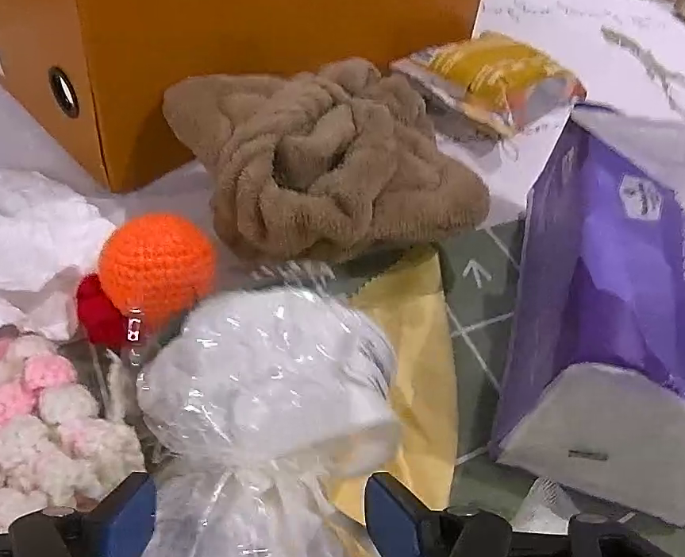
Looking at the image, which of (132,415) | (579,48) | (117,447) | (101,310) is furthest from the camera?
(579,48)

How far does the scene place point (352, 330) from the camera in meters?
0.166

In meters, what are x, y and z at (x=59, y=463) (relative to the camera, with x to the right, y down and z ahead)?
(-0.074, 0.048, 0.139)

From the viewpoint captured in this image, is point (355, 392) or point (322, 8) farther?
point (322, 8)

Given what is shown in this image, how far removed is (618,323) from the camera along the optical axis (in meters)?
0.153

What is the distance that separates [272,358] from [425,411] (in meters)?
0.076

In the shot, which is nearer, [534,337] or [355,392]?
[355,392]

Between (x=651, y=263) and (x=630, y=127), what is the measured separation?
56mm

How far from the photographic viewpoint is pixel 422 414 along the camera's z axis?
0.207 m

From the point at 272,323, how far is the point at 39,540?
3.59 inches

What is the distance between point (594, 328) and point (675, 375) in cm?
2.7

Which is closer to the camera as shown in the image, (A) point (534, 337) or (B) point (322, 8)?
(A) point (534, 337)

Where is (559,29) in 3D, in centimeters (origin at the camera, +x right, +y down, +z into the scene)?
(20.1, -22.8, 48.2)

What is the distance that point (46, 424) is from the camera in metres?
0.150

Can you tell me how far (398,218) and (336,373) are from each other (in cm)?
8.4

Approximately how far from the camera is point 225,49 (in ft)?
0.834

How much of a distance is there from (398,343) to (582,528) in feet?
0.450

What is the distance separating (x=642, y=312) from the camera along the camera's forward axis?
0.155 meters

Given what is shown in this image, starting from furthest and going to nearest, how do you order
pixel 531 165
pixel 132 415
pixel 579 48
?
1. pixel 579 48
2. pixel 531 165
3. pixel 132 415

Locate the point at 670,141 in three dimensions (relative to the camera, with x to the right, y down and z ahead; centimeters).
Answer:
(11.2, -4.9, 17.7)

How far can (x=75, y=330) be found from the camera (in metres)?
0.199

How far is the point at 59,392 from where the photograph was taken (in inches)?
6.14

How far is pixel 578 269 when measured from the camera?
0.567 feet
